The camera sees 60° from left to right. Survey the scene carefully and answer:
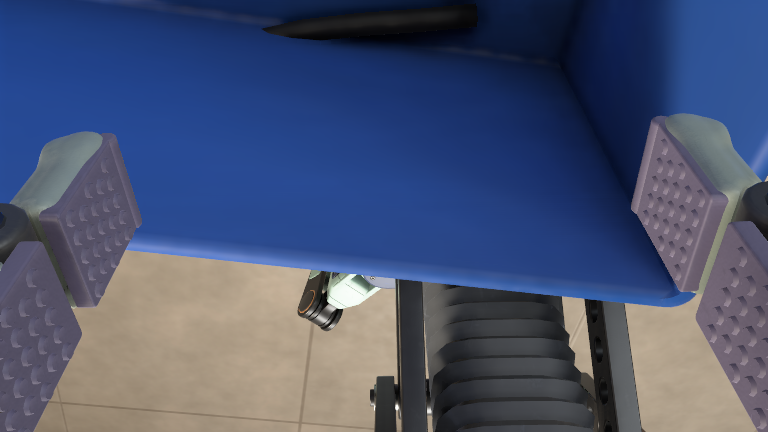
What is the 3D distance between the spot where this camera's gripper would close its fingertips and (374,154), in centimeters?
11.9

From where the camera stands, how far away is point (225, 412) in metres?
1.71

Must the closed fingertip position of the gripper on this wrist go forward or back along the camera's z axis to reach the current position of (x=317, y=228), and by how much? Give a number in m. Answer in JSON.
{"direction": "forward", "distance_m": 0.077}

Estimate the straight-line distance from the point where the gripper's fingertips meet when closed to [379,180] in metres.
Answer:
0.10

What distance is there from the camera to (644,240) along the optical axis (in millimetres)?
240

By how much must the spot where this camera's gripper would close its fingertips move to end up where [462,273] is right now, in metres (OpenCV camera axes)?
(0.025, 0.028, 0.073)

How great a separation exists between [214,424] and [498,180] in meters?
1.65

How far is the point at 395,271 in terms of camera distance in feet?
0.69

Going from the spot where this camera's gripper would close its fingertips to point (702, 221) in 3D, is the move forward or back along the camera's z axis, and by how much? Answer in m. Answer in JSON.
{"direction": "back", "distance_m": 0.026}

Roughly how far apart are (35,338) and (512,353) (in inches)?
22.73

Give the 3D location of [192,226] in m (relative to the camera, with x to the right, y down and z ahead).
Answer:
(-0.060, 0.003, 0.209)

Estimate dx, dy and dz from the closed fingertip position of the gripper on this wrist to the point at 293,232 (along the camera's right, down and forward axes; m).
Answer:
(-0.029, 0.015, 0.074)

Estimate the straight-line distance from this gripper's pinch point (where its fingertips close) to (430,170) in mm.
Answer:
117

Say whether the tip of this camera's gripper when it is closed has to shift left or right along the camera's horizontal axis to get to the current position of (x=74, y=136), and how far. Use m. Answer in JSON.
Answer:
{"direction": "left", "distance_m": 0.060}

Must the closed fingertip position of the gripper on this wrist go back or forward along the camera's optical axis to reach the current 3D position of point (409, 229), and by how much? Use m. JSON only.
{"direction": "forward", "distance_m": 0.084}

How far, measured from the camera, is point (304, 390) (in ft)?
5.43

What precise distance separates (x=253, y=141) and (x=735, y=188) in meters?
0.18

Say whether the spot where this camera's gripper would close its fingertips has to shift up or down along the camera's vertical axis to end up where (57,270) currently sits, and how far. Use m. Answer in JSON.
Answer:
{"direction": "down", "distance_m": 0.020}

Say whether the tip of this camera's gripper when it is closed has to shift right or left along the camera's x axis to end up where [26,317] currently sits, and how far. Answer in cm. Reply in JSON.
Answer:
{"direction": "left", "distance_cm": 5.4}

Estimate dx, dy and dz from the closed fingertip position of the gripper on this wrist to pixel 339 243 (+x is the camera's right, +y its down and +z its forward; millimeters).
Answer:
(-14, 19, 73)
